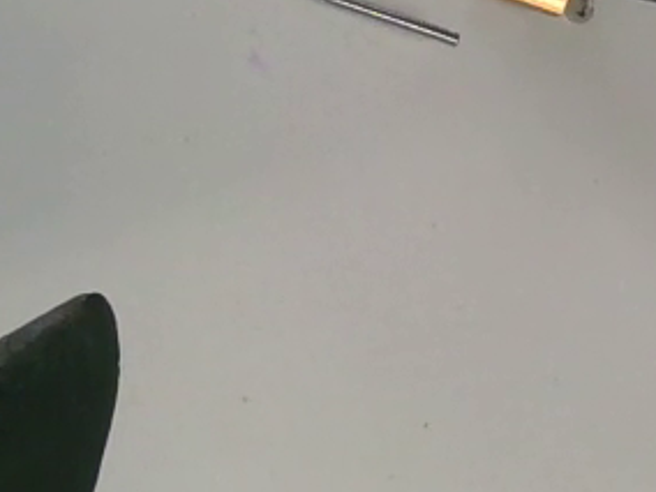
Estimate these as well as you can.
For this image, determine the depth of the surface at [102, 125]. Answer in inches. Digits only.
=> 14.0
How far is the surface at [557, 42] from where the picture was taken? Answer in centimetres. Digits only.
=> 45.5
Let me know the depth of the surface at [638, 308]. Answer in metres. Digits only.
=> 0.442
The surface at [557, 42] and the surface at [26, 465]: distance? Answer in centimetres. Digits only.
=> 38.5
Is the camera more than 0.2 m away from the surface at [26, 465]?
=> Nope
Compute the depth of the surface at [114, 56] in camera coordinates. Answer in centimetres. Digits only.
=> 36.2
